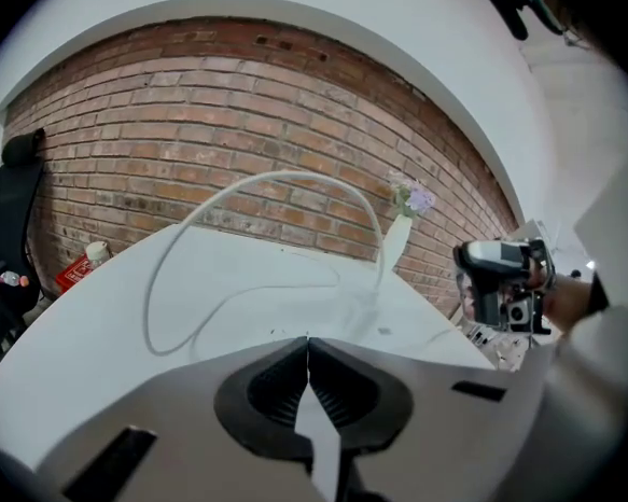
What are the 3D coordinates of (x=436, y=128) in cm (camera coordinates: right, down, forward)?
(50.2, -50.1, 48.6)

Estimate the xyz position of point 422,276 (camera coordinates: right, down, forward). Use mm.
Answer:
(573, 130, 764)

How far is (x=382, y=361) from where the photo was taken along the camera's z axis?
0.215 ft

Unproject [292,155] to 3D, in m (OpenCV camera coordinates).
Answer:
(-0.062, -0.281, 0.439)

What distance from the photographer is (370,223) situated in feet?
1.894

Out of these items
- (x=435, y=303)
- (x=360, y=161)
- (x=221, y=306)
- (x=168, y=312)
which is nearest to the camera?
(x=168, y=312)

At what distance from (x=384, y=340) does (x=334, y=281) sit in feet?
0.607

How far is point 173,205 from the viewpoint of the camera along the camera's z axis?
402mm

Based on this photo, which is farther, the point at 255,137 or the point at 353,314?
the point at 255,137

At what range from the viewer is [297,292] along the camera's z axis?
314mm

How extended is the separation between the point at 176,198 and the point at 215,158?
0.176 meters

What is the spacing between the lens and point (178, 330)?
15.2 centimetres

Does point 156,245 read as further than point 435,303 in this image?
No

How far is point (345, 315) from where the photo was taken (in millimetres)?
291

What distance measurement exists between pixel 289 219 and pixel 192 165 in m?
0.340

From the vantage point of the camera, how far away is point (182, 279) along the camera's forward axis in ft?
0.759

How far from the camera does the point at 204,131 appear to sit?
1.153 ft

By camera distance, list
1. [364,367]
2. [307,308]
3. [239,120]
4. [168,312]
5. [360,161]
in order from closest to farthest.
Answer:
[364,367], [168,312], [307,308], [239,120], [360,161]

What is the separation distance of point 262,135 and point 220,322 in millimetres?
477

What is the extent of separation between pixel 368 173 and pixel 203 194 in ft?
1.739

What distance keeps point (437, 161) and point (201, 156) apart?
0.860m

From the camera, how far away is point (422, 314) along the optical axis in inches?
14.74

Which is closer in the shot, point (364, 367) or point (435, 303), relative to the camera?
point (364, 367)
